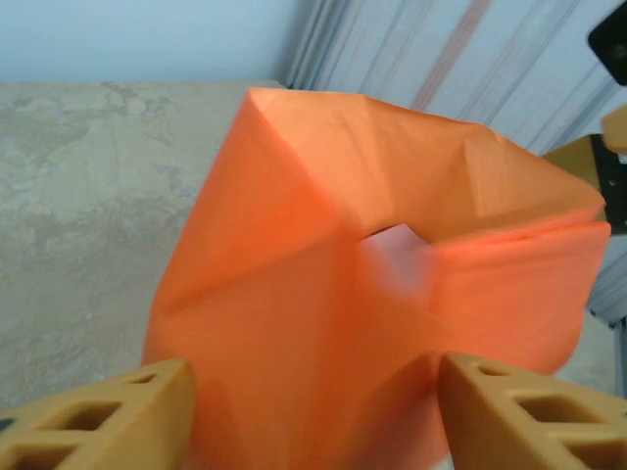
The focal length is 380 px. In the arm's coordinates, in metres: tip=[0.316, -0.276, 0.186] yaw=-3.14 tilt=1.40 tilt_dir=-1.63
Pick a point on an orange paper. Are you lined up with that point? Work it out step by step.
Orange paper: pixel (312, 354)
Spot straight below the gripper: (312, 371)
Error right in the picture ≈ -0.004 m
Error up in the picture ≈ -0.002 m
Picture right, in the arm's axes = (cos(yaw), sin(yaw)) = (cos(-3.14), sin(-3.14)) = (-1.000, -0.002)
Picture up, in the arm's axes = (-sin(yaw), cos(yaw)) = (0.002, -1.000)
Move = error right × picture right + error up × picture up = -0.004 × (-1.000, -0.002) + (-0.002) × (0.002, -1.000) = (0.004, 0.002) m
New position = tip + move = (0.316, -0.276) + (0.004, 0.002) = (0.320, -0.274) m
Length of the move = √(0.004² + 0.002²) = 0.004 m
Lined up (within 0.02 m)? 0.004 < 0.02, so yes
